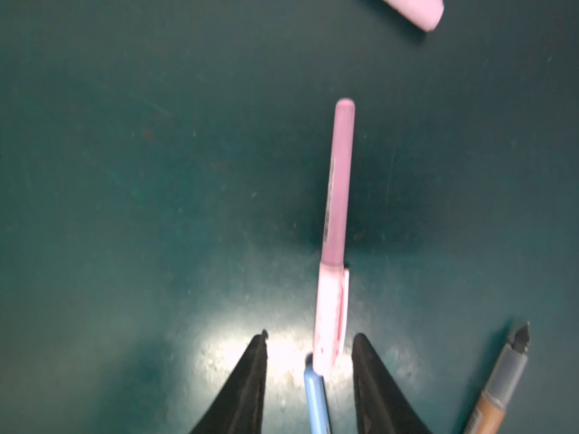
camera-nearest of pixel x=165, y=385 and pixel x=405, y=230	Pixel x=405, y=230
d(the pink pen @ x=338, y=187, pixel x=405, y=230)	45 mm
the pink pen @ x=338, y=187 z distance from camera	125 mm
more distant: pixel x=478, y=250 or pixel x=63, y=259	Pixel x=63, y=259
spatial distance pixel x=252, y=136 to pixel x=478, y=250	139 mm
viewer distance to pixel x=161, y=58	140 mm
